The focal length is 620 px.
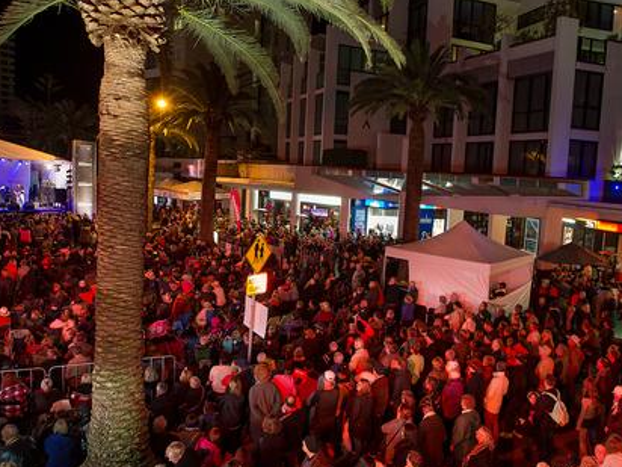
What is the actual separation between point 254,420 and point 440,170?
29080mm

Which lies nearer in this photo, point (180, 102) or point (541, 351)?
point (541, 351)

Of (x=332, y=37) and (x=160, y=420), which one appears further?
(x=332, y=37)

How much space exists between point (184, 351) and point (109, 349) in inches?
170

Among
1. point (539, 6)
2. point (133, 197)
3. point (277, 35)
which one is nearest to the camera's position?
point (133, 197)

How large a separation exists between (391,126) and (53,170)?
19608 millimetres

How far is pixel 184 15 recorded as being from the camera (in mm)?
8763

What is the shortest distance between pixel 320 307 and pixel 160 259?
6349 mm

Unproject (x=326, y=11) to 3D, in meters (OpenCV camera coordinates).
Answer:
(0.21, -2.96, 8.16)

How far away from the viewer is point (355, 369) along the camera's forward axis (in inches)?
371

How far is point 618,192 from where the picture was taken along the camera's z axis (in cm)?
2290

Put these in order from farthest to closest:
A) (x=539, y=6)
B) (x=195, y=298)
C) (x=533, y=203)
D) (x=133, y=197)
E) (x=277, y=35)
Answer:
(x=277, y=35), (x=539, y=6), (x=533, y=203), (x=195, y=298), (x=133, y=197)

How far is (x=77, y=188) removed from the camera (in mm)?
25780

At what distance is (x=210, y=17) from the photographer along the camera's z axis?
9.26 metres

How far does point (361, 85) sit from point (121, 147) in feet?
60.1

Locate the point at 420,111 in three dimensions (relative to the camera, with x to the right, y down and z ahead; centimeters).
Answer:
(411, -459, 2283)

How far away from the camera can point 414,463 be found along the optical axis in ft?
19.9

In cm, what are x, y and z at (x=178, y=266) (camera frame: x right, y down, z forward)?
(-375, 94, 1783)

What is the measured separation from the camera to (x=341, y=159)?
3717 cm

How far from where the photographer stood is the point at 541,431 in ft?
27.8

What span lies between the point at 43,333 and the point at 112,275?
213 inches

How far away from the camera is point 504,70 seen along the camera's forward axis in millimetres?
29543

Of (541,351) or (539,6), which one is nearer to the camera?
(541,351)
